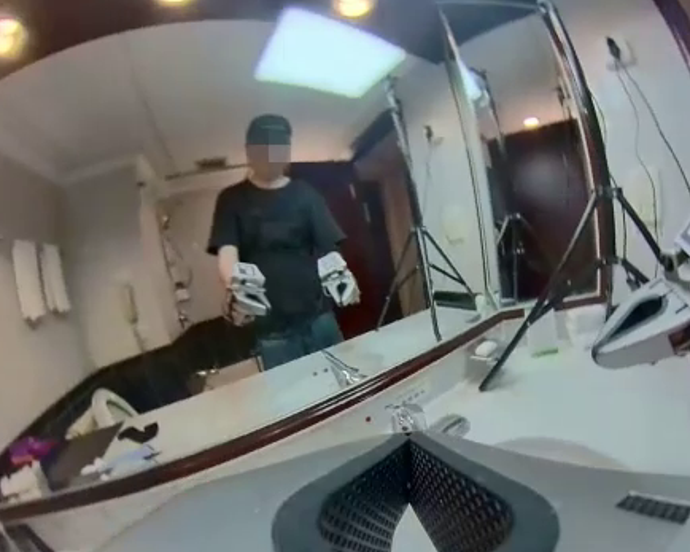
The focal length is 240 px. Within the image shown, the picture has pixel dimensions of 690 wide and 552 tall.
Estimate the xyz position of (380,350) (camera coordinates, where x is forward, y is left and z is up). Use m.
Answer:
(0.850, -0.126, -0.276)

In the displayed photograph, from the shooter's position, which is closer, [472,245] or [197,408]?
[197,408]

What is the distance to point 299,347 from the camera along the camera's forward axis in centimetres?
103.4

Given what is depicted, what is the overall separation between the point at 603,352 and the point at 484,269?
33.95 inches

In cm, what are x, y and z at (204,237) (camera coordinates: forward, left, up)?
(198.7, 118.3, 33.5)

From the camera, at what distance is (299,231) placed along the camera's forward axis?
1029 mm

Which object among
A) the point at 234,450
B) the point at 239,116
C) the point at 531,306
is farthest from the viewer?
the point at 239,116

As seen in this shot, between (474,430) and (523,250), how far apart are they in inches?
28.28

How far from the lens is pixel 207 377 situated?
183.5cm

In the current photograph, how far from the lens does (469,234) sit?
93.1cm

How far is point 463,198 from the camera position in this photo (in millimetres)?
927

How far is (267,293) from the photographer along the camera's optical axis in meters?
0.975

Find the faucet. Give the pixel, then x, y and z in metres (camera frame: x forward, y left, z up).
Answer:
(407, 419), at (0.305, -0.085, -0.211)

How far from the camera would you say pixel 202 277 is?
6.484 ft

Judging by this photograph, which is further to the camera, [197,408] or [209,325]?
[209,325]

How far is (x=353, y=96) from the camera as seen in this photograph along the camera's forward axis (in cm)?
86.4

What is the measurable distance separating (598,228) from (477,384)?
61.9 cm

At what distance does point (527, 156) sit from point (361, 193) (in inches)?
58.81
